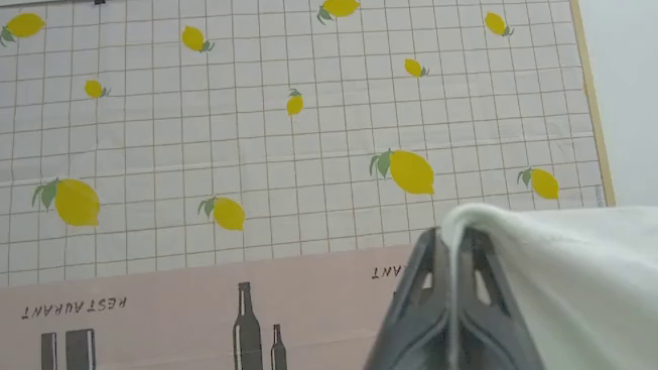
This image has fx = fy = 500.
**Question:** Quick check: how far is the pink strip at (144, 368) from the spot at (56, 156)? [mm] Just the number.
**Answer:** 430

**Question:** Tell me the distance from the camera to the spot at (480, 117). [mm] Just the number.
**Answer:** 970

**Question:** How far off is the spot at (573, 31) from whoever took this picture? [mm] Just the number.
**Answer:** 1008

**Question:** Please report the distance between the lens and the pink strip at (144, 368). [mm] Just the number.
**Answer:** 900

